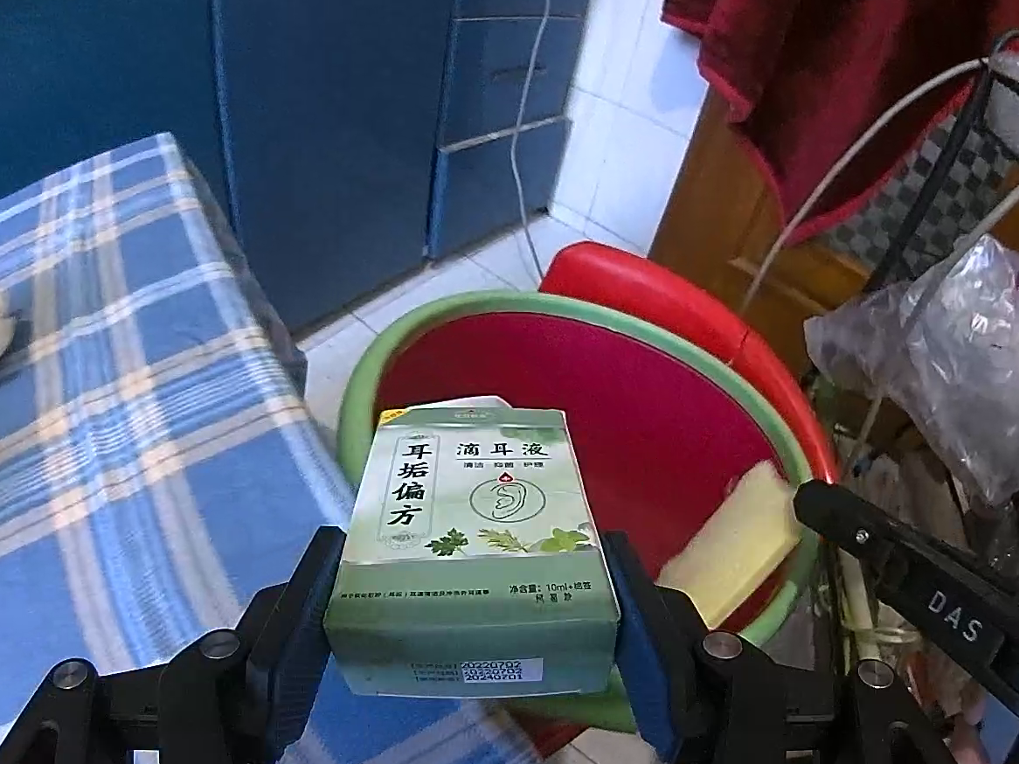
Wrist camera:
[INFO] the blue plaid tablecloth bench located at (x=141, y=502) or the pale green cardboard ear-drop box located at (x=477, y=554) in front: The pale green cardboard ear-drop box.
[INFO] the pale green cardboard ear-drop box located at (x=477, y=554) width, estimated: 2 in.
